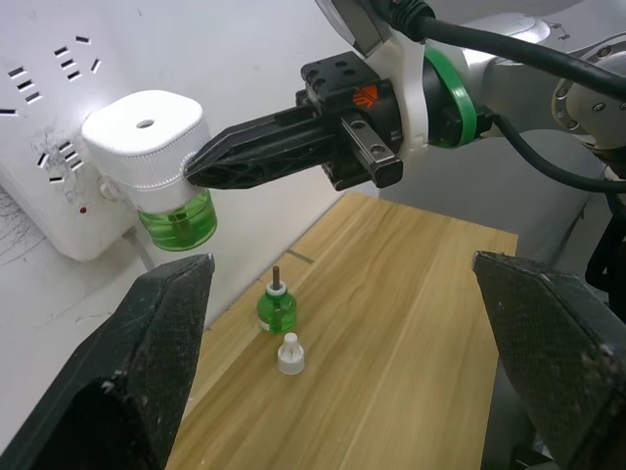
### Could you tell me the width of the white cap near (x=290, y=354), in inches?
Approx. 1.1 in.

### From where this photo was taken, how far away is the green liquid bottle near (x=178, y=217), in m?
Approx. 0.204 m.

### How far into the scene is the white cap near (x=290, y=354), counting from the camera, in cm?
Approx. 37.4 cm.

